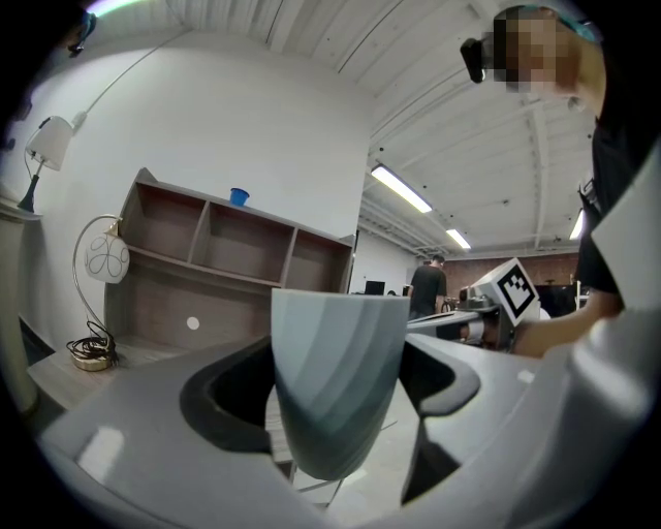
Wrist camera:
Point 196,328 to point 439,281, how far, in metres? approximately 2.341 m
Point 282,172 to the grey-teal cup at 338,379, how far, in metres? approximately 0.799 m
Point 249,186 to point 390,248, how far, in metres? approximately 4.599 m
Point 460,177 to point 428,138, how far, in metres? approximately 0.872 m
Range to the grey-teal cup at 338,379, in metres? approximately 0.072 m
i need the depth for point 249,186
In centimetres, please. approximately 58.2 cm
